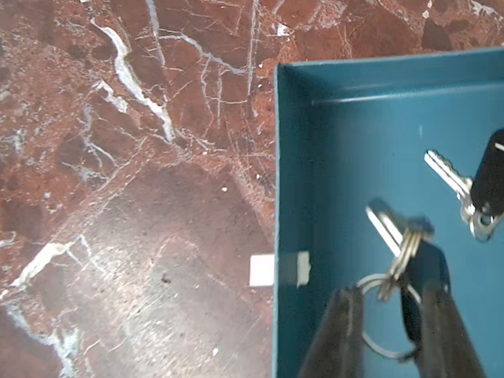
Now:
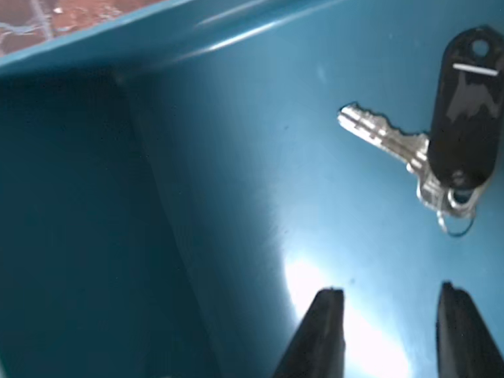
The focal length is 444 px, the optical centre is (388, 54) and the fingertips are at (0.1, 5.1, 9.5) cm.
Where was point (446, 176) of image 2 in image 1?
[479, 205]
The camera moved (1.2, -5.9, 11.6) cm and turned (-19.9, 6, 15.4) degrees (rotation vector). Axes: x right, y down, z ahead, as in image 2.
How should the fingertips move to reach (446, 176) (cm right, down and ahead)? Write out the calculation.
In image 1: (479, 205)
Lens distortion: small
Without the rotation = (479, 205) rotated by (19.9, -6, -15.4) degrees = (443, 24)
Disparity in y = 24 - 176 = -152 px
Pixels from centre = 24 - 54 = -30 px
Depth = (focal length * move down - pixels from centre * move ahead) / disparity = (444 * (-5.9) - (-30) * 11.6) / (-152) = (-2619.6 - (-348)) / (-152) = -2271.6 / (-152) = 14.9 cm
Right of the camera ≈ 2.0 cm
Down from the camera ≈ 3.8 cm
Offset = (right, down, depth) - fingertips = (2.0, 3.8, 14.9) - (0.1, 5.1, 9.5) = (1.9, -1.3, 5.4) cm
Between the fingers? no
